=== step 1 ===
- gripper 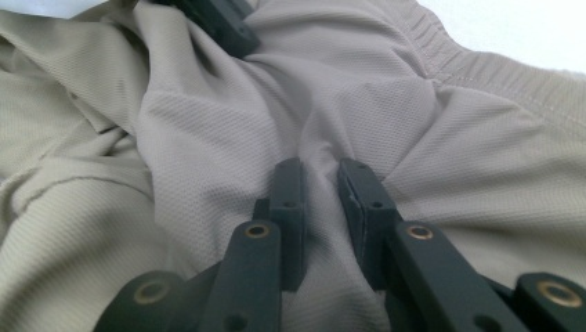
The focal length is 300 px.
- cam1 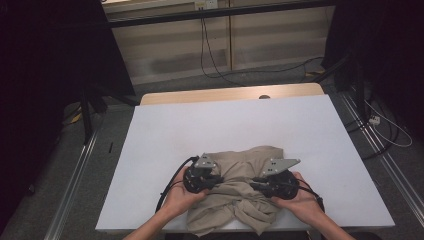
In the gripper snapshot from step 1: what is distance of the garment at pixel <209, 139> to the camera Approximately 104 millimeters.
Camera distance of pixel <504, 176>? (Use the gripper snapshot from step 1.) Roughly 114 millimeters.
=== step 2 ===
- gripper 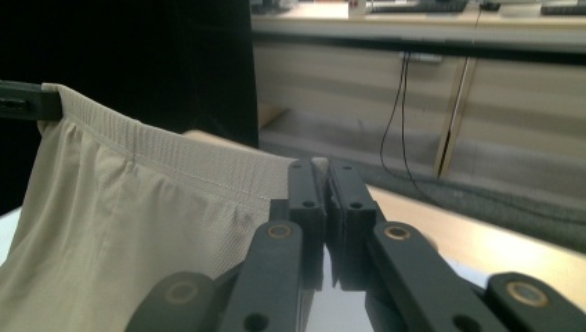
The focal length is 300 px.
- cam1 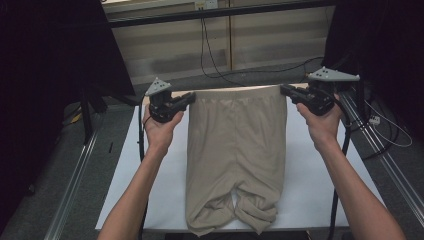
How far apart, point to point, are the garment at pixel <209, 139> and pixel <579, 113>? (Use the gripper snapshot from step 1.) It's about 158 millimeters.
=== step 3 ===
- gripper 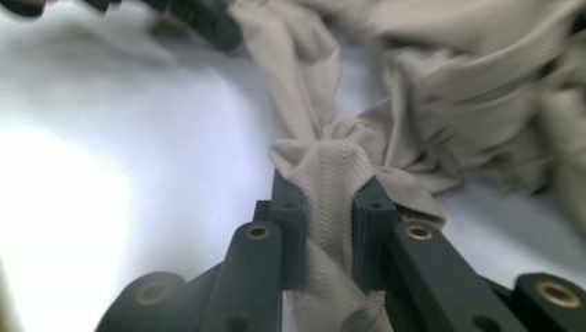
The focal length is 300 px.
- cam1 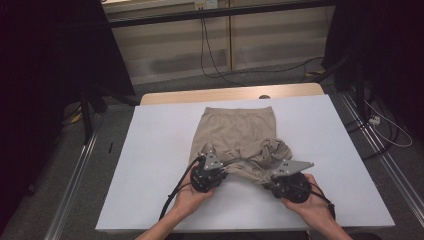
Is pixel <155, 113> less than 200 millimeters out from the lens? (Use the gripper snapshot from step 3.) Yes.
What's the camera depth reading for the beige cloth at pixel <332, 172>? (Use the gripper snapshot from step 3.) Somewhere near 91 millimeters.
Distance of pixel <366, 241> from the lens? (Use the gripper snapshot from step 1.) It's about 79 millimeters away.
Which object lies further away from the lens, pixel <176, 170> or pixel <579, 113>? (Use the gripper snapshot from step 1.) Probably pixel <579, 113>.
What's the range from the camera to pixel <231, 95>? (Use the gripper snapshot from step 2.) I'd say 1437 millimeters.
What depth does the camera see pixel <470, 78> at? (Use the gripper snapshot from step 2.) The depth is 1223 millimeters.
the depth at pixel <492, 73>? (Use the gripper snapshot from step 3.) Its depth is about 96 millimeters.
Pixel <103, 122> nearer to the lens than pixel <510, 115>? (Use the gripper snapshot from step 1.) No.
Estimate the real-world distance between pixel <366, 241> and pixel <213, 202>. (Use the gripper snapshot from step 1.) About 46 millimeters apart.
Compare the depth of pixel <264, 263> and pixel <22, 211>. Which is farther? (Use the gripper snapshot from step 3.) Probably pixel <22, 211>.
